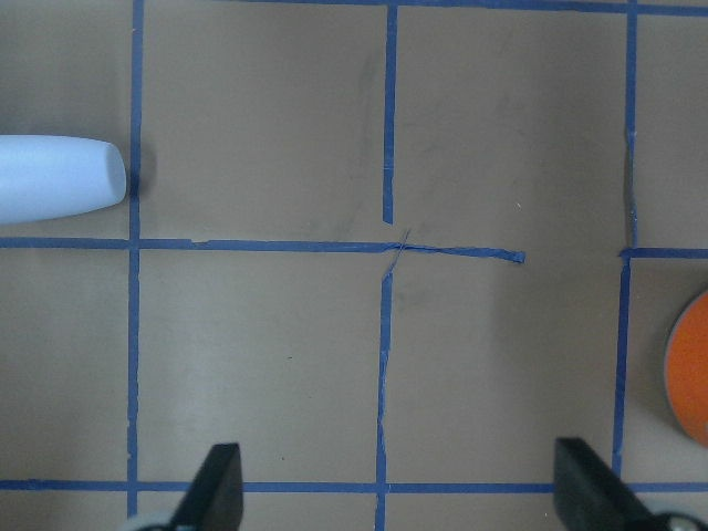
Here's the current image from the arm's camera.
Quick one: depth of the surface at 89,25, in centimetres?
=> 48.9 centimetres.
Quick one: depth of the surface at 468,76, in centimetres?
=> 50.2 centimetres.
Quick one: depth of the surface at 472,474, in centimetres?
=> 51.8 centimetres.
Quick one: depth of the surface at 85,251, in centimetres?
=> 49.9 centimetres.
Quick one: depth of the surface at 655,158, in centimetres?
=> 51.2 centimetres.
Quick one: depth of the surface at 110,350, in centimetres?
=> 50.2 centimetres.
